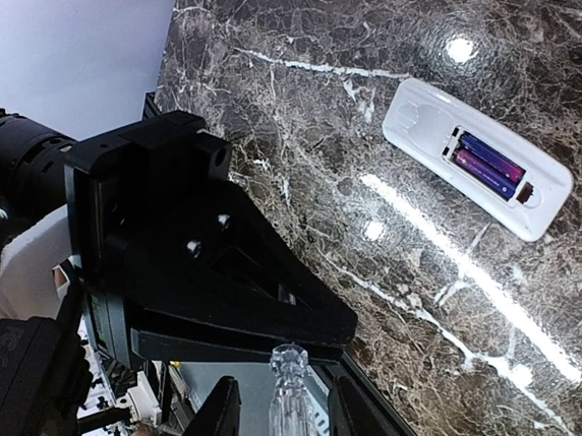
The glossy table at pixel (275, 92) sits 346 millimeters from the camera.
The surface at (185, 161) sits 124 millimeters from the camera.
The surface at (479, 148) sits 183 millimeters from the camera.
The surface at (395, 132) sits 228 millimeters from the camera.
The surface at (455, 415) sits 227 millimeters from the camera.
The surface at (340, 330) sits 118 millimeters from the camera.
